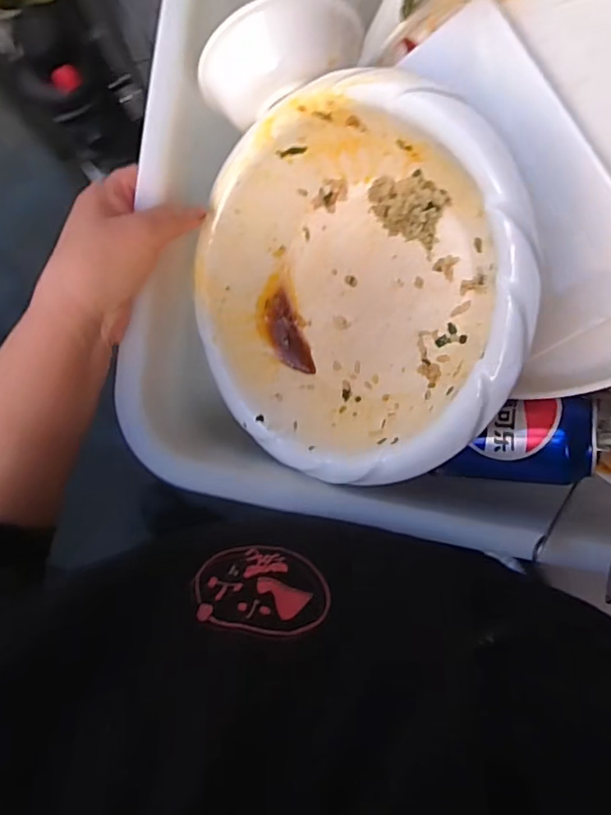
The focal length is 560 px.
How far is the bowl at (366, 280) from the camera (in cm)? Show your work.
Opposite edges: (366, 68), (366, 485)
True size ~ 27.8 cm
Apparent size = 485 - 68 = 417 px
Depth = focal length * true size / apparent size = 560 * 27.8 / 417 = 37.3 cm
